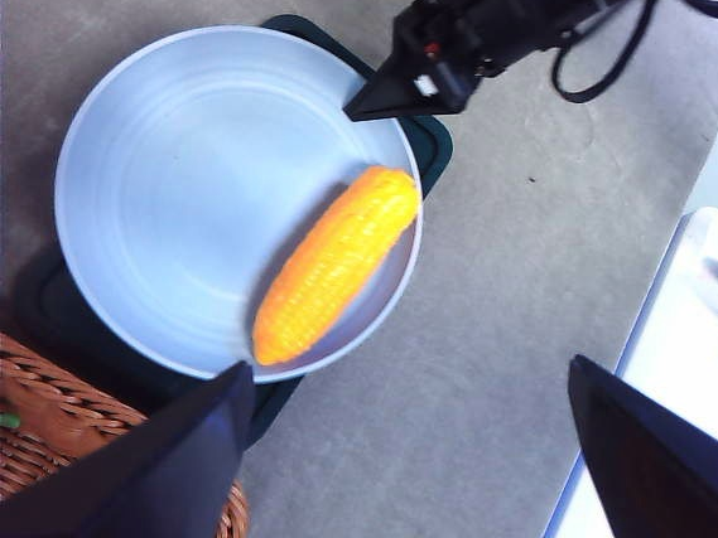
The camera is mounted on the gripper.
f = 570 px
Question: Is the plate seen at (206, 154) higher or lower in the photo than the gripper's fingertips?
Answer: In the photo, the plate seen at (206, 154) appears higher than the gripper's fingertips.

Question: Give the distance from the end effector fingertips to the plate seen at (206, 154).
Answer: About 28.7 cm.

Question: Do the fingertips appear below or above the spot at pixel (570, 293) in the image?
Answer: The fingertips appear below the spot at pixel (570, 293) in the image.

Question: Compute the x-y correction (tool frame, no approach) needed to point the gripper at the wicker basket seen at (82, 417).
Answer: Correction is 15.8 cm left and 10.5 cm down.

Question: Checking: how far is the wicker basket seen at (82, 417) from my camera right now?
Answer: Estimated at 27.3 cm.

